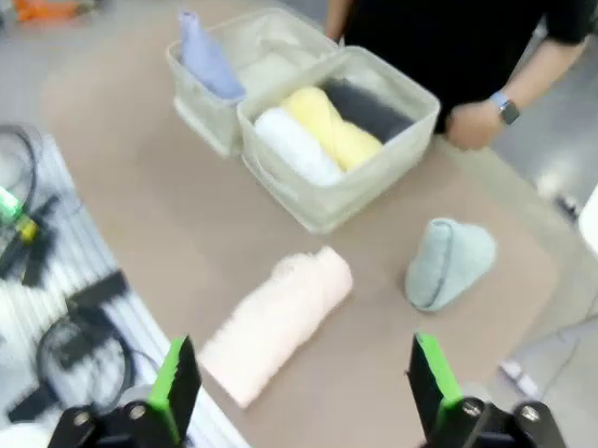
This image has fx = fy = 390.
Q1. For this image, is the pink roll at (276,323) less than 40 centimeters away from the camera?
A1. no

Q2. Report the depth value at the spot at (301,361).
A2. 54.3 centimeters

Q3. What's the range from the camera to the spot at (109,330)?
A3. 67.2 centimeters

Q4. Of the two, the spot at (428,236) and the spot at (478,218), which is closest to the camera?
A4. the spot at (428,236)

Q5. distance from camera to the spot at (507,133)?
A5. 198.9 centimeters

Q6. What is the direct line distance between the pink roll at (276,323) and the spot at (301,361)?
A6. 9.2 centimeters

